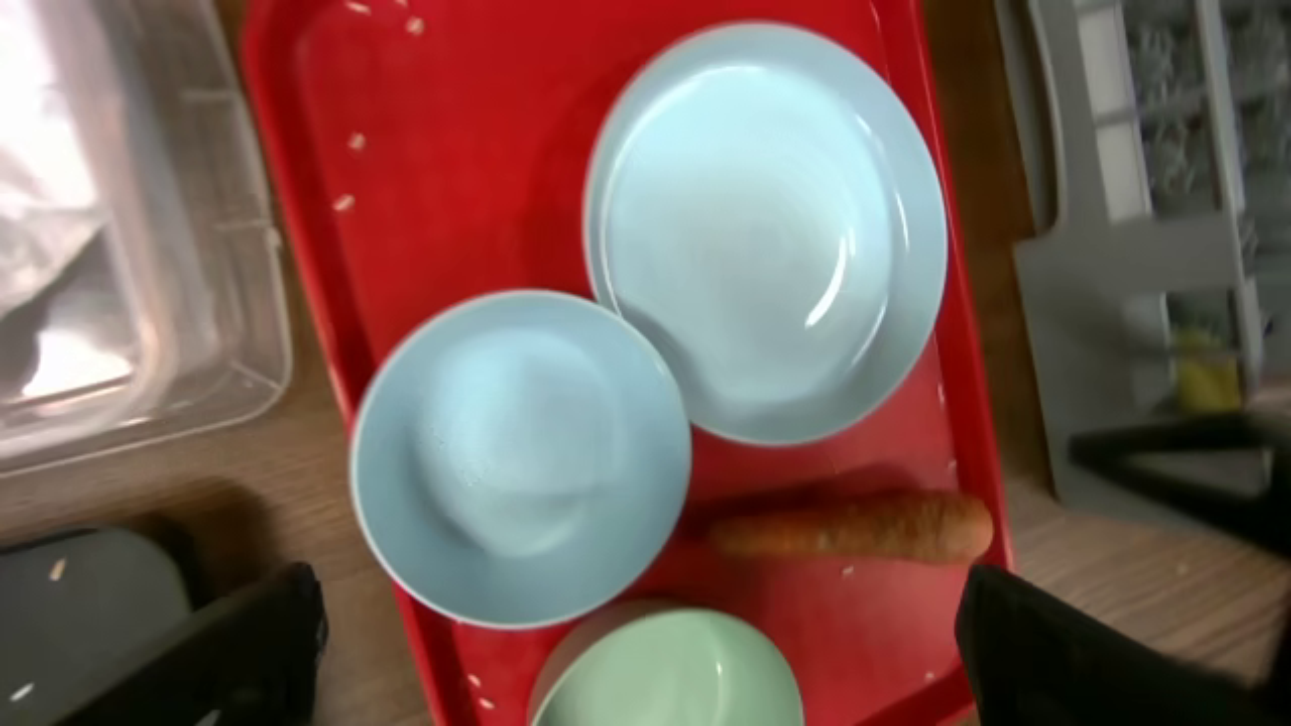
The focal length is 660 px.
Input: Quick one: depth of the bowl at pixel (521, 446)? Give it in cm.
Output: 27.3 cm
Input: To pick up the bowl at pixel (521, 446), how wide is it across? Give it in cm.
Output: 11.8 cm
